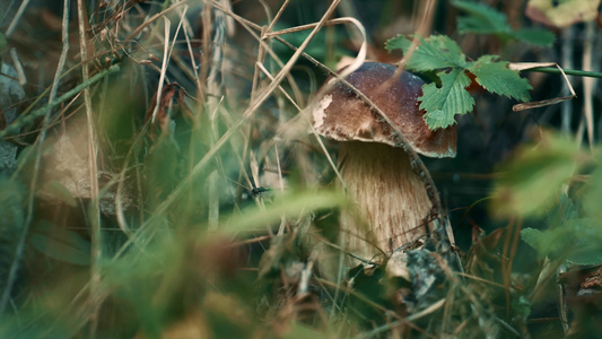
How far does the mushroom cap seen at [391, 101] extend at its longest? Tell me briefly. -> Best guess, 8.8 centimeters.
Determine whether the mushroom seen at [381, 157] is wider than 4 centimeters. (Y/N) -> Y.
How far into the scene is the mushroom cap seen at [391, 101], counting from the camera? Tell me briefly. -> The depth is 38.1 centimeters.
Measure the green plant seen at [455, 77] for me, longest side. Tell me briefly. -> around 9.5 centimeters
